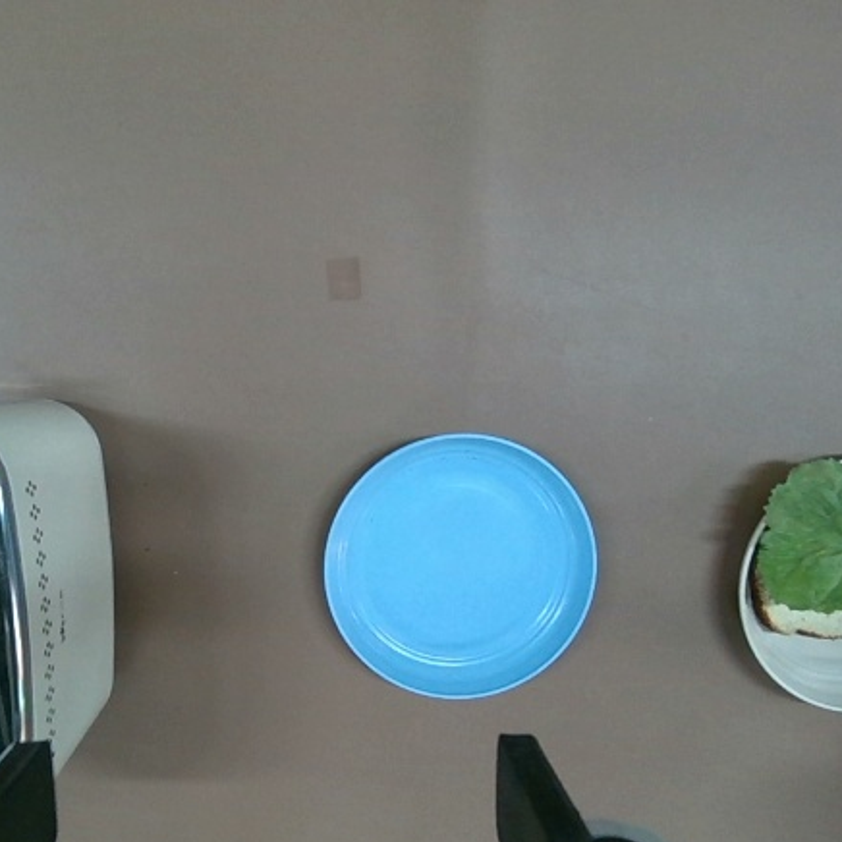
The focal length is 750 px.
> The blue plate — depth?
The blue plate is at a depth of 0.556 metres.
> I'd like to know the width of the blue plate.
The real-world width of the blue plate is close to 0.198 metres.
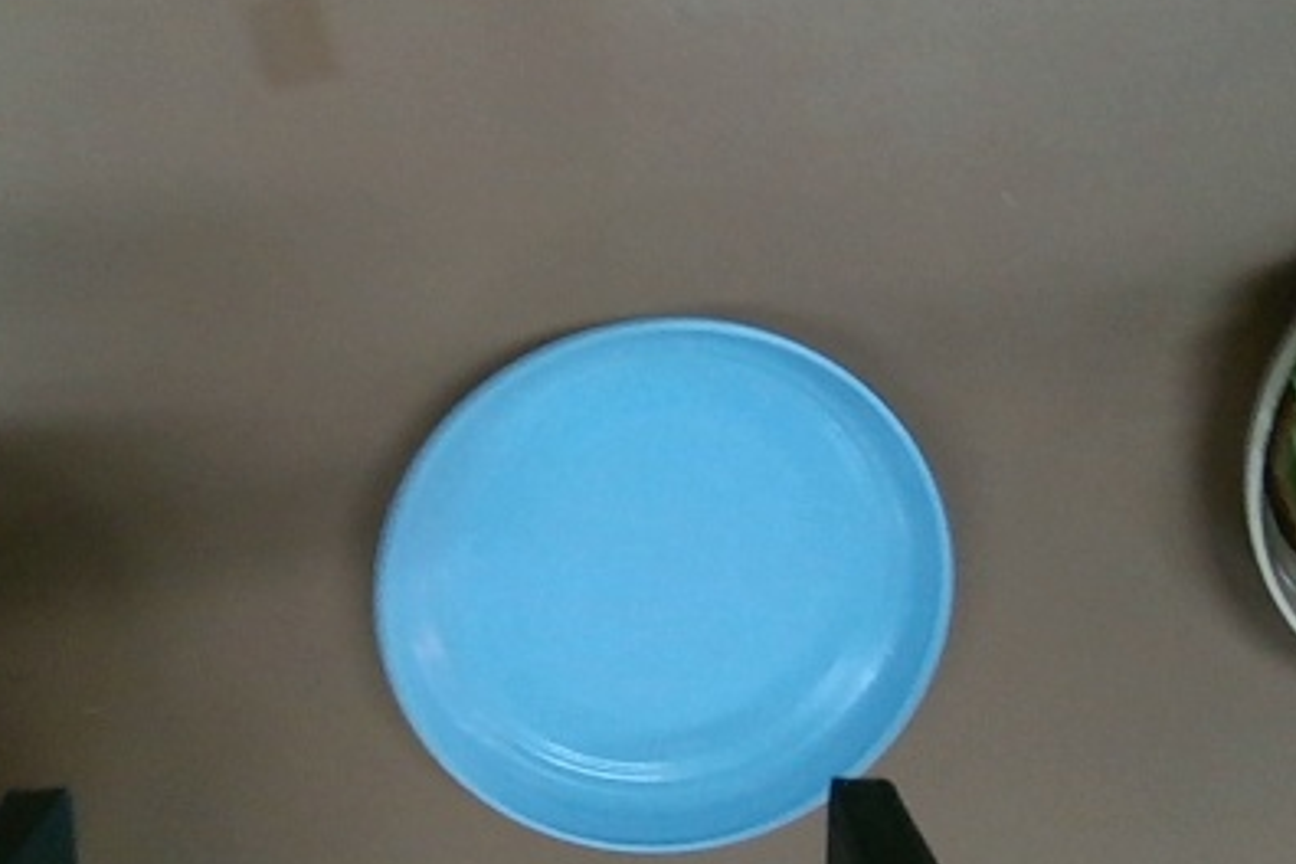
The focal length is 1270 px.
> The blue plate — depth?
The blue plate is at a depth of 0.450 metres.
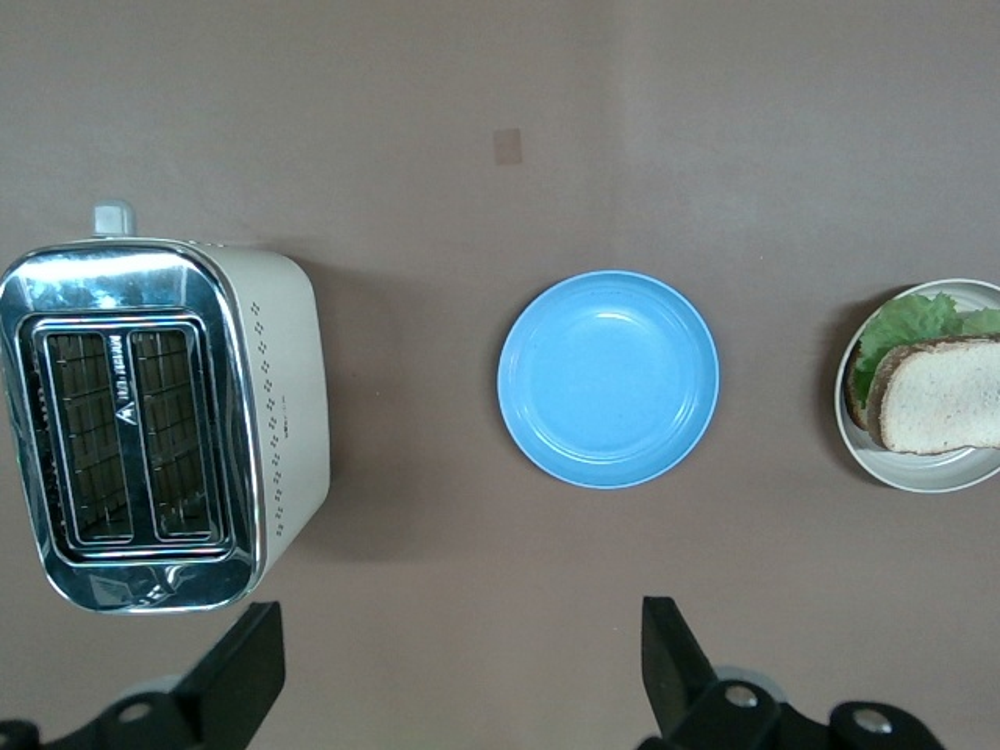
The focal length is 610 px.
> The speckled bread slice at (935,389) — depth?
The speckled bread slice at (935,389) is at a depth of 0.514 metres.
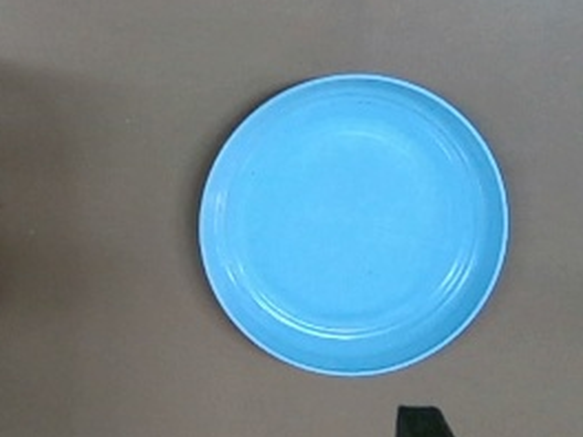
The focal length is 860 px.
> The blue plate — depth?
The blue plate is at a depth of 0.563 metres.
